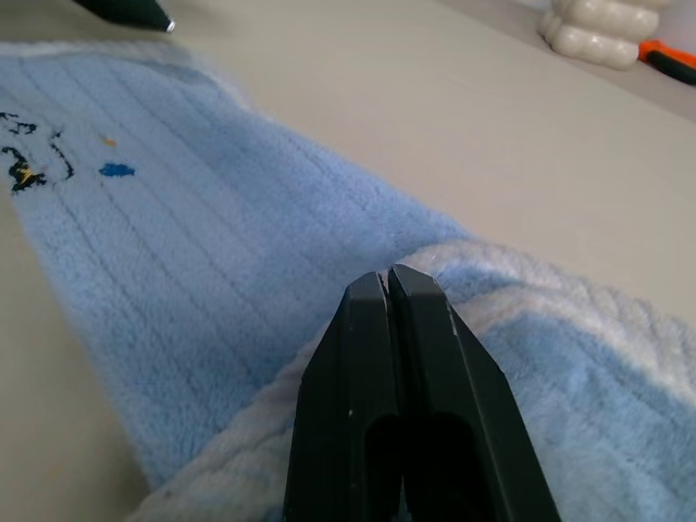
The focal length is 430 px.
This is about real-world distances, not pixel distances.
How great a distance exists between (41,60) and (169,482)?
0.187m

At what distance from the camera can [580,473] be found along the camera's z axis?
7.8cm

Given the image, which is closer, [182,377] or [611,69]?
[182,377]

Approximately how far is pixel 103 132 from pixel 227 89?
2.49 inches

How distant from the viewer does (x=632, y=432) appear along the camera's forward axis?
85 mm

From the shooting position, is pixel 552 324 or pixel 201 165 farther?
pixel 201 165

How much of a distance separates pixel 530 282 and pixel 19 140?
0.532ft

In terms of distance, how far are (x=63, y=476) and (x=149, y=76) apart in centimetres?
16.3

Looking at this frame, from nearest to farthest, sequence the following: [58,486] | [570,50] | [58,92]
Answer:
[58,486] → [58,92] → [570,50]

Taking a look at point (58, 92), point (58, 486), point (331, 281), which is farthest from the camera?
point (58, 92)

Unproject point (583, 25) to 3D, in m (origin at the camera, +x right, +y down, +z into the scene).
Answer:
(0.236, -0.232, 0.420)

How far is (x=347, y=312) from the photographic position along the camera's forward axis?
2.99 inches

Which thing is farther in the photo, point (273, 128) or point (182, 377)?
point (273, 128)

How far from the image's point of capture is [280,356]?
0.096 meters

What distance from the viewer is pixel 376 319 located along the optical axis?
73 millimetres

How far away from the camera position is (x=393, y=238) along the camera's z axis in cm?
12.8

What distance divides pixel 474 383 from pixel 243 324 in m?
0.058

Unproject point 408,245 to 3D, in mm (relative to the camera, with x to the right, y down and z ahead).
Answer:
(19, -4, 126)

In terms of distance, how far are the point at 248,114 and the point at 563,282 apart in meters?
0.132

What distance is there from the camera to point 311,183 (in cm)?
14.4

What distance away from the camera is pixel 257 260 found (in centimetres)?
11.7

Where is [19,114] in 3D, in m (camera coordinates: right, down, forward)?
(-0.114, -0.051, 0.148)

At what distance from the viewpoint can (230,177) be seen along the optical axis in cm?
14.2
